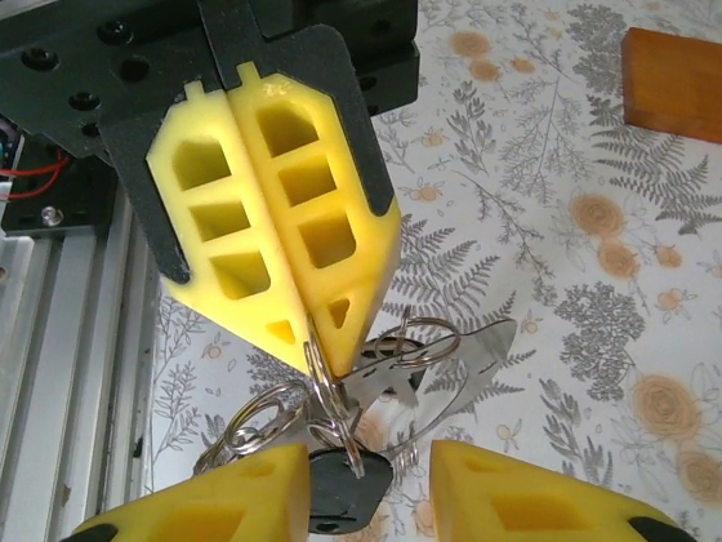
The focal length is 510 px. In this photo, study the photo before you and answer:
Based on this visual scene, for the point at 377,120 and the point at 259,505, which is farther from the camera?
the point at 377,120

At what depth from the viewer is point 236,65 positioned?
100mm

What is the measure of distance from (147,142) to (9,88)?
0.034 metres

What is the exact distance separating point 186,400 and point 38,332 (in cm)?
10.8

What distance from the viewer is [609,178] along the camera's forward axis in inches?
15.74

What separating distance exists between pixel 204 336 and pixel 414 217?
0.169m

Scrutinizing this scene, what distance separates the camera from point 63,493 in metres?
0.269

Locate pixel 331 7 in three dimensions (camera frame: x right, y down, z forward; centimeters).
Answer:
(-0.7, -6.4, 12.2)

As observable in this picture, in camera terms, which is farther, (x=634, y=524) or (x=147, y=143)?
(x=147, y=143)

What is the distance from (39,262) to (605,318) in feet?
1.255

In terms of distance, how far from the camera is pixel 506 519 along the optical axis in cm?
7.0

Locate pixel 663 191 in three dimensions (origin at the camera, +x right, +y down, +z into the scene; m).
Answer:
(0.240, -0.063, 0.395)

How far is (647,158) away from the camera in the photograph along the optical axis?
414 mm

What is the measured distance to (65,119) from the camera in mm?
118

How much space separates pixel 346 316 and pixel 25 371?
28.3 cm

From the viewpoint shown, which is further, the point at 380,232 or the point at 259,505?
the point at 380,232

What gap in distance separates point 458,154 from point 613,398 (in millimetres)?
213

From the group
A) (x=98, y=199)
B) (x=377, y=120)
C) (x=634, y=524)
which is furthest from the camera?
(x=377, y=120)

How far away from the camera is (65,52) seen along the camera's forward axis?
0.102m

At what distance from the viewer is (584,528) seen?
63mm

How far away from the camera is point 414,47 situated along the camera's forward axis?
14.2 cm

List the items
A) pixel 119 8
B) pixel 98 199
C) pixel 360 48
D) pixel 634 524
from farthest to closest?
pixel 98 199
pixel 360 48
pixel 119 8
pixel 634 524

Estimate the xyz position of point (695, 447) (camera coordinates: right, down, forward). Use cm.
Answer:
(19.8, 10.4, 29.2)
